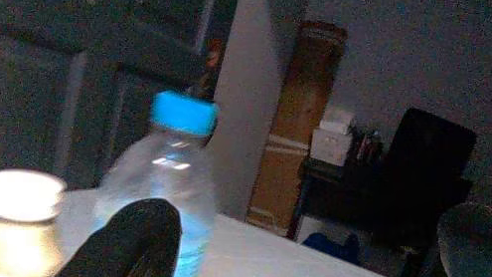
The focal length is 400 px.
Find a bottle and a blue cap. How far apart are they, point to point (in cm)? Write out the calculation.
Bottle: at (13, 255), depth ≈ 22.9 cm
Blue cap: at (181, 113), depth ≈ 22.0 cm
Offset across the image ≈ 12.6 cm
Depth offset = 22.9 - 22.0 = 0.9 cm
Distance = sqrt(offset across the image^2 + depth offset^2) = sqrt(12.6^2 + 0.9^2) = 12.6 cm
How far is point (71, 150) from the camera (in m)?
0.66
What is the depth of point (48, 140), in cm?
61.1
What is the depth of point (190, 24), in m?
0.84
